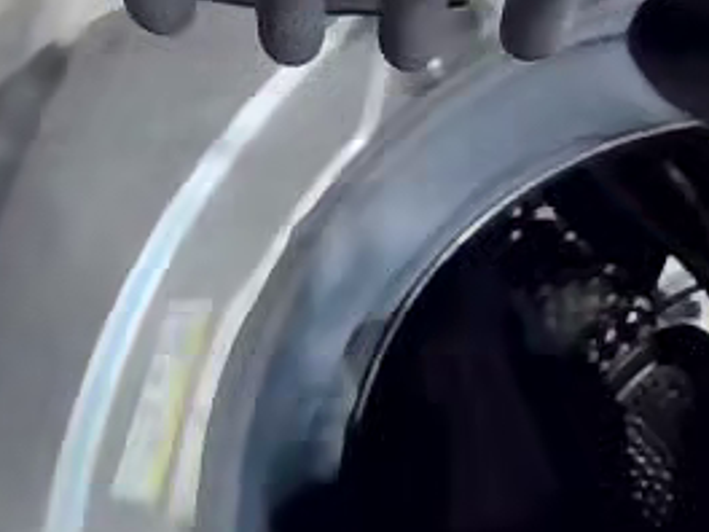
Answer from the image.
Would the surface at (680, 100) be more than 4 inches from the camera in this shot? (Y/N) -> N
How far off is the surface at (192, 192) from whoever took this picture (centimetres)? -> 40.8 centimetres
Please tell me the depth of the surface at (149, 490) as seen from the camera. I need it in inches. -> 14.1 inches
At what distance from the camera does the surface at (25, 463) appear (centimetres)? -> 41.4 centimetres
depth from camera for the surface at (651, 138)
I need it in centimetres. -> 32.4 centimetres
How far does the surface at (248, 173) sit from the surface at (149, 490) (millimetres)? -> 142 millimetres
